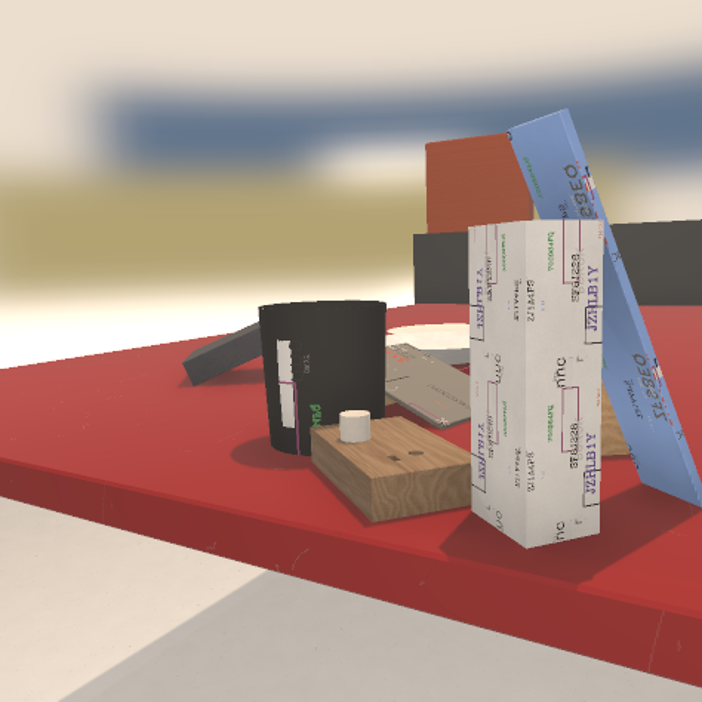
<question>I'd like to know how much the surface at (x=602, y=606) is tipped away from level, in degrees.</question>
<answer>90°</answer>
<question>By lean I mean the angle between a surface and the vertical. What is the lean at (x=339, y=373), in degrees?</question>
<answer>2°</answer>
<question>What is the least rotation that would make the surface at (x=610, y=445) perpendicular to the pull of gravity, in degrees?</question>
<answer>90°</answer>
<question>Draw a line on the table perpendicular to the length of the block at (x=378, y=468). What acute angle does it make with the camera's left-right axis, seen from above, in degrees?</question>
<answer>19°</answer>
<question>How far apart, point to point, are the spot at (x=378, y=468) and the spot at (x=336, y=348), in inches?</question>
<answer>5 inches</answer>
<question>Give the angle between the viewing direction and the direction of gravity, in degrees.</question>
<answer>82°</answer>
